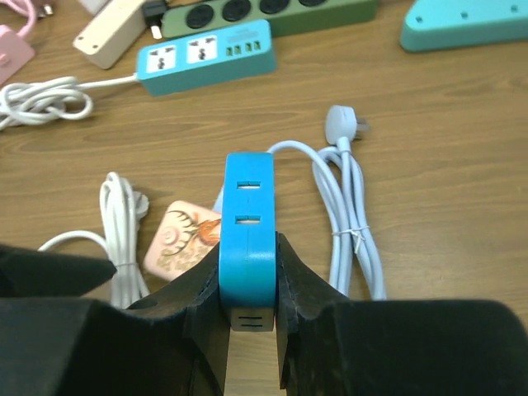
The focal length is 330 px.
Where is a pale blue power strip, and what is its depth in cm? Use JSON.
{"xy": [237, 51], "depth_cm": 35.3}
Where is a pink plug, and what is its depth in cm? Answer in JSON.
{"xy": [17, 53], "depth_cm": 45.4}
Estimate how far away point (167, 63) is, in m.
0.368
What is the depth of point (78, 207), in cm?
36.5
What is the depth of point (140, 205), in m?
0.329
